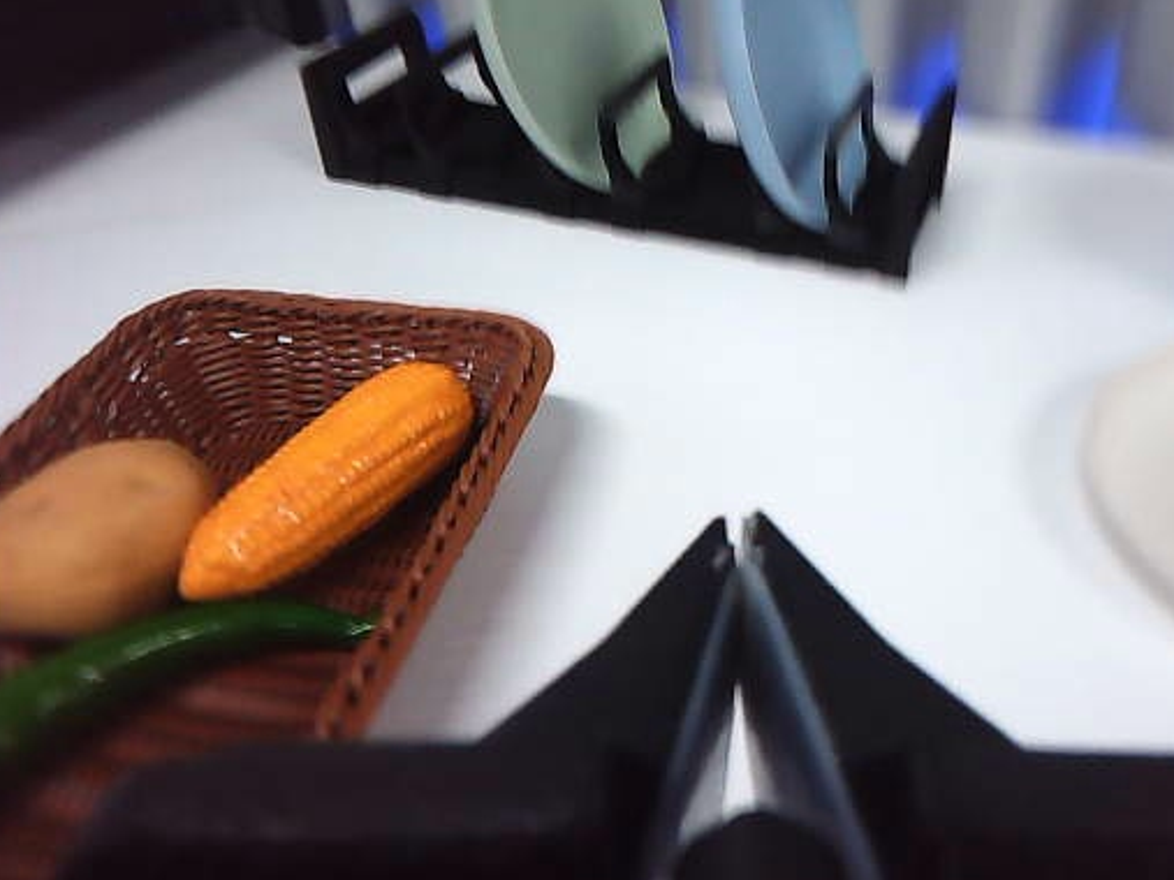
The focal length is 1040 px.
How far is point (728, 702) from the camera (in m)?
0.113
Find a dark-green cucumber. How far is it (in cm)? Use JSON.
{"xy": [144, 654], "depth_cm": 33.8}
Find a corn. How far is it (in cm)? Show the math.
Pixel: (332, 473)
Opposite edges: (189, 596), (462, 377)
Span in the image = sqrt((462 - 189)^2 + (596 - 377)^2) = 350 px
Actual span ≈ 12.6 cm
Depth = focal length * actual span / span in the image = 1040 * 12.6 / 350 = 37.4 cm
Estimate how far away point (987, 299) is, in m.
0.585
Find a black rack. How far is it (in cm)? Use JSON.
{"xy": [691, 193], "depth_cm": 64.1}
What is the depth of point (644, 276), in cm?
60.0
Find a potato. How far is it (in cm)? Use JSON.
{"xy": [86, 531], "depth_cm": 34.1}
